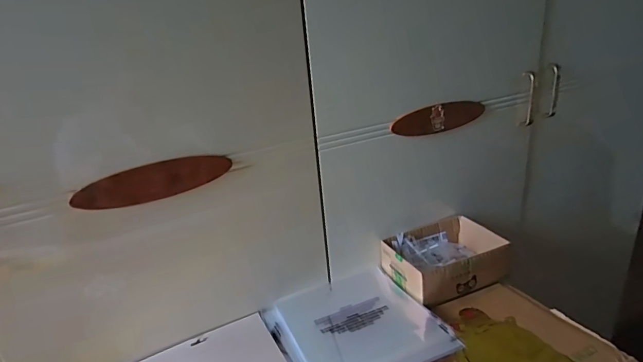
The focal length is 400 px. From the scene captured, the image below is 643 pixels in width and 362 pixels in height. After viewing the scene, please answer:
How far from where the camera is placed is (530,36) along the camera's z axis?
72.6cm

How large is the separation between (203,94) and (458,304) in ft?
1.902

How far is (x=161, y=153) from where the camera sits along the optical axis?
713 millimetres

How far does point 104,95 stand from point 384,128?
18.48 inches

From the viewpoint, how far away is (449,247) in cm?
76.4

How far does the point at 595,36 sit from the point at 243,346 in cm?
108.2

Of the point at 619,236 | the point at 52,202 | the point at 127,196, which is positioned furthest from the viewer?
the point at 619,236

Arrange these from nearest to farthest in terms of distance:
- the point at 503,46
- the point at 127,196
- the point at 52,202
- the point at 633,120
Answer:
the point at 127,196 → the point at 52,202 → the point at 503,46 → the point at 633,120

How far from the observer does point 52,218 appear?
0.558 metres

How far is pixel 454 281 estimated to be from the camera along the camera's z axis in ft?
2.153

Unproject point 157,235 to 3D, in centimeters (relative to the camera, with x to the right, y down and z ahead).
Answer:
(-26.2, 8.7, 64.1)

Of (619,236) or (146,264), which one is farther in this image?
(619,236)

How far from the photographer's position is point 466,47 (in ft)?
2.454

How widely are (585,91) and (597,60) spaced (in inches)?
3.13

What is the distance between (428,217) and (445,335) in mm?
314

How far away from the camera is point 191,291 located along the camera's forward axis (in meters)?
0.649

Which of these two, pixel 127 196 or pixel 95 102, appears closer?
pixel 127 196

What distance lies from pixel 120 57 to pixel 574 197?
4.050 ft

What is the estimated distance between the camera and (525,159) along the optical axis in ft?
2.725

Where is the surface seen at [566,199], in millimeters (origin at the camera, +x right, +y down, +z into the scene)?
(737, 55, 1206)

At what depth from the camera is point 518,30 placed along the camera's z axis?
2.368 feet

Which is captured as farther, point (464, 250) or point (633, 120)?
point (633, 120)

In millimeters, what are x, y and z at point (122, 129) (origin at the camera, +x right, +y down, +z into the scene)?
(-339, -87, 683)
